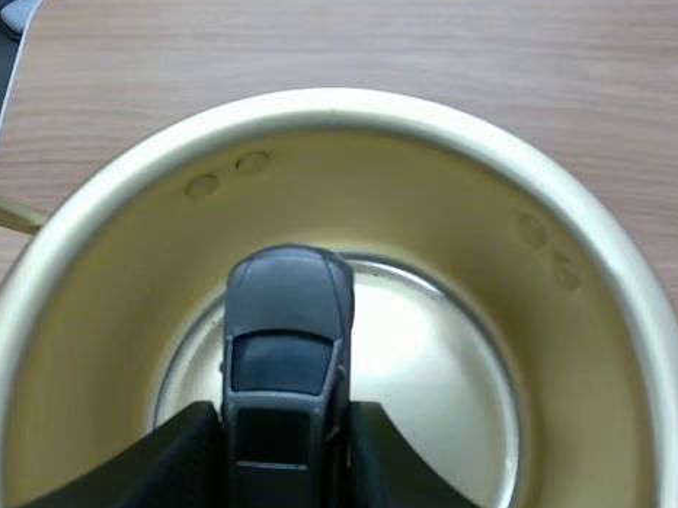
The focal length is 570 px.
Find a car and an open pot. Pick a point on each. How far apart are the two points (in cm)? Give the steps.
Car: at (288, 336), depth: about 10.6 cm
Open pot: at (614, 367), depth: about 13.2 cm
Gap across the image: about 7.5 cm
Depth gap = 13.2 - 10.6 = 2.6 cm
Straight-line distance = sqrt(gap across the image^2 + depth gap^2) = sqrt(7.5^2 + 2.6^2) = 7.9 cm
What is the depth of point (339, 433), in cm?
10.8
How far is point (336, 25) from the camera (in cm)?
24.5
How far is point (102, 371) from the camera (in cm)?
16.2
